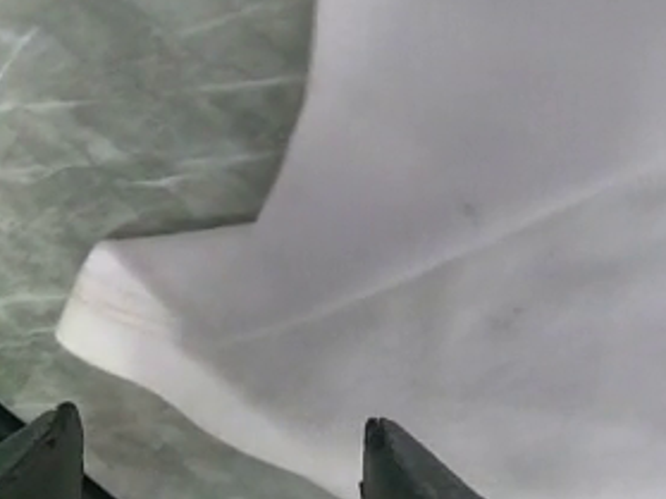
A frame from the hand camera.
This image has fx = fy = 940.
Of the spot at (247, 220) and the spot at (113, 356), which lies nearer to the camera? spot at (247, 220)
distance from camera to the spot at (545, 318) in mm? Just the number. 150
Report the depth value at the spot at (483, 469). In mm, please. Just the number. 176
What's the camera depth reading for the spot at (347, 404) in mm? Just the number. 174
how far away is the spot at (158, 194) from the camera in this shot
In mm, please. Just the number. 152
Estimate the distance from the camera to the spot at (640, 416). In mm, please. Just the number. 159
